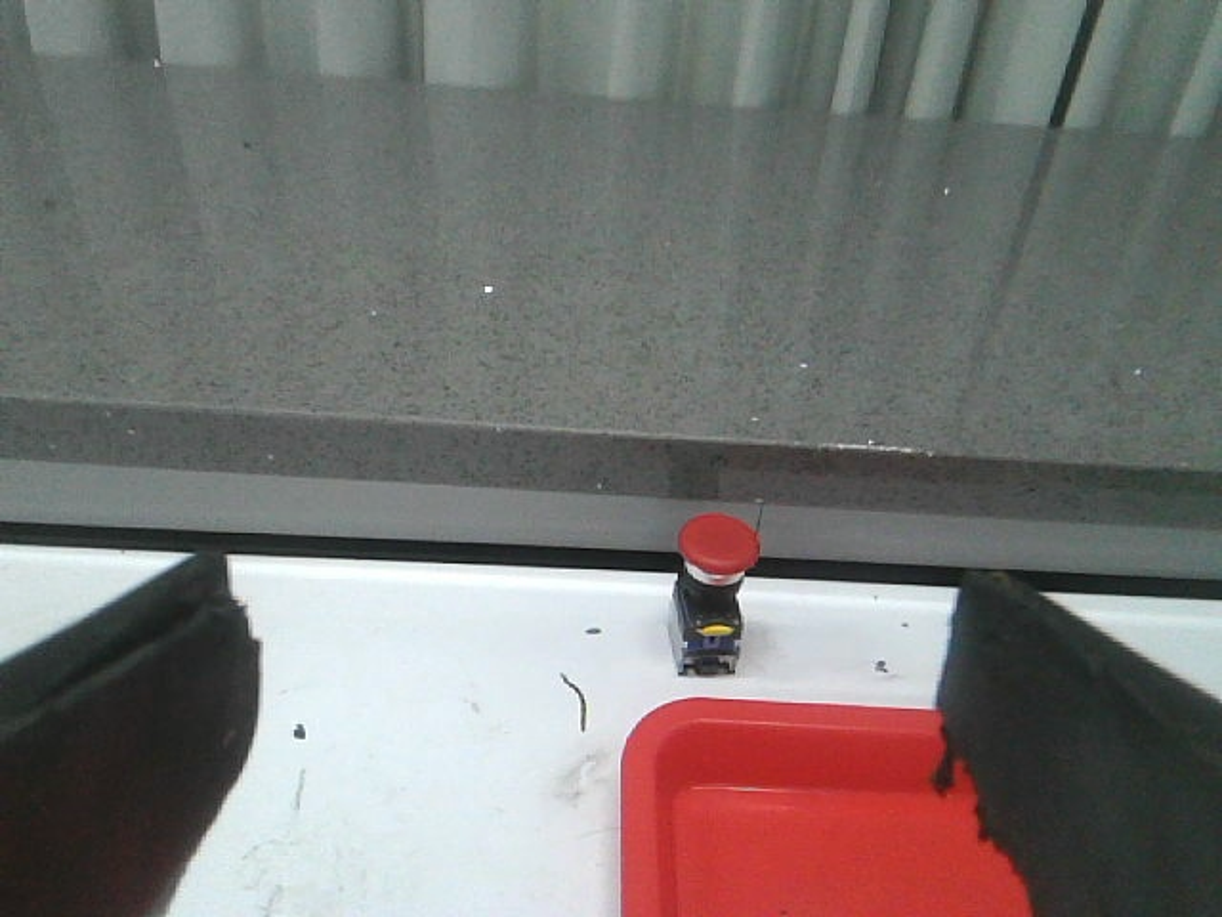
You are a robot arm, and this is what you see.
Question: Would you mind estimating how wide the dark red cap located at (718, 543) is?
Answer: My estimate is 3.7 centimetres.

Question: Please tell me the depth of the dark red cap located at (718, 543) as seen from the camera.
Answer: Close to 43.6 centimetres.

